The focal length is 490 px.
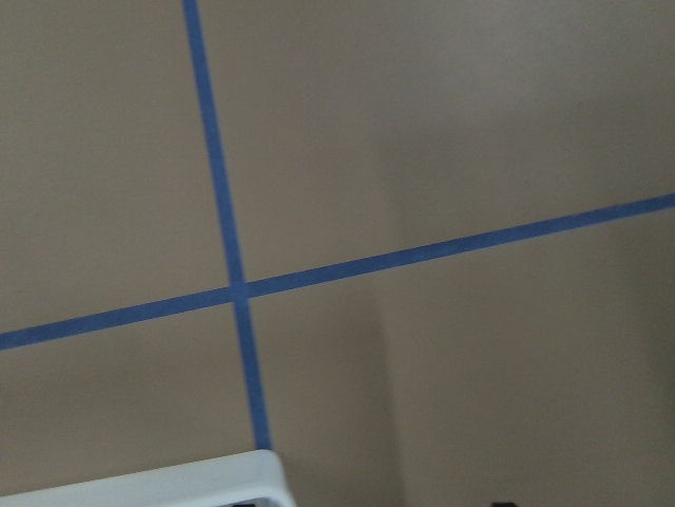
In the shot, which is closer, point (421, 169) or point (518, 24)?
point (421, 169)

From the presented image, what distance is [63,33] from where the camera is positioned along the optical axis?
316mm

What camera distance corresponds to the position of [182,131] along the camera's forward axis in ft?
1.039

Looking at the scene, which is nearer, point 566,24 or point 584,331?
point 584,331

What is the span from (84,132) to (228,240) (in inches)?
4.46

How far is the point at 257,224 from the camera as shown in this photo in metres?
0.314

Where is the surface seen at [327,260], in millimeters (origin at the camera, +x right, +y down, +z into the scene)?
(-7, 3, 316)

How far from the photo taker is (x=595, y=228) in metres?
0.339

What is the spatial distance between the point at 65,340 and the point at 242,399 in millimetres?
111

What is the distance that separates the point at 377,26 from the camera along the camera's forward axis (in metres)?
0.340

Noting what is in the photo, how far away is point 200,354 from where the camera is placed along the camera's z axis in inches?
11.83

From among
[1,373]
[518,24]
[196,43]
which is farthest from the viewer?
[518,24]

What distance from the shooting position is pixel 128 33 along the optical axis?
321 mm

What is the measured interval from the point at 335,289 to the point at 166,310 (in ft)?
0.347

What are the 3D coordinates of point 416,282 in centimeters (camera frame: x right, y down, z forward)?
(5.1, 1.7, 32.1)

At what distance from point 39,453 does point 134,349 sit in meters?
0.078

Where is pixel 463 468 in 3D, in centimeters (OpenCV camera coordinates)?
(7.9, 13.3, 30.8)

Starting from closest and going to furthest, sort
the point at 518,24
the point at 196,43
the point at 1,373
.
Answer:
the point at 1,373
the point at 196,43
the point at 518,24

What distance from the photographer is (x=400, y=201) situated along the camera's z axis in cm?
32.6

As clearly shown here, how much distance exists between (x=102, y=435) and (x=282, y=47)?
0.270 meters

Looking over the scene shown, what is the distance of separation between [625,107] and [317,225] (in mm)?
240

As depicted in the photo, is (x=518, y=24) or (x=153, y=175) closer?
(x=153, y=175)

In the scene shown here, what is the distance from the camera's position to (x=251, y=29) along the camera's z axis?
330 mm
